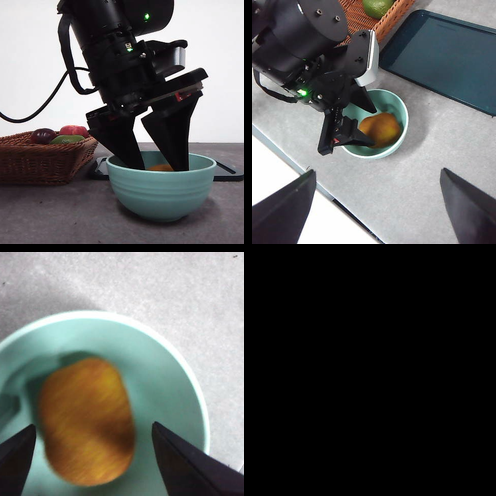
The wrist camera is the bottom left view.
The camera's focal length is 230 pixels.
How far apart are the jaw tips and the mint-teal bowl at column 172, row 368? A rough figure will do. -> 0.05 metres
